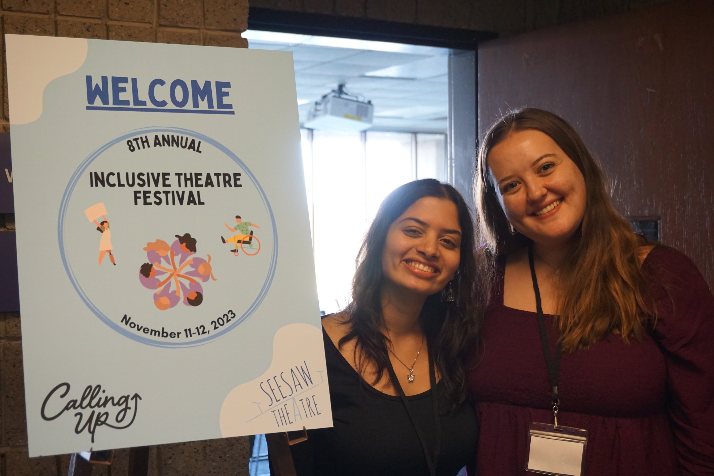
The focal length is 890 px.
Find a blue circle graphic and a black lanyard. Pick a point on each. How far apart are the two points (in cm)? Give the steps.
Blue circle graphic: at (91, 304), depth ~ 132.5 cm
Black lanyard: at (544, 337), depth ~ 154.6 cm
Difference in the image plane ~ 72.3 cm
Depth difference = 154.6 - 132.5 = 22.1 cm
Distance = sqrt(difference in the image plane**2 + depth difference**2) = sqrt(72.3**2 + 22.1**2) = 75.6 cm
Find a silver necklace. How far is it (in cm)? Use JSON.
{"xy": [409, 368], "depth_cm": 164.2}
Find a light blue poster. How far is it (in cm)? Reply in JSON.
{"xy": [160, 243], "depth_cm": 136.4}
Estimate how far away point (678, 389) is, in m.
1.472
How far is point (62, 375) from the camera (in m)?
1.299
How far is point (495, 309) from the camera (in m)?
1.644
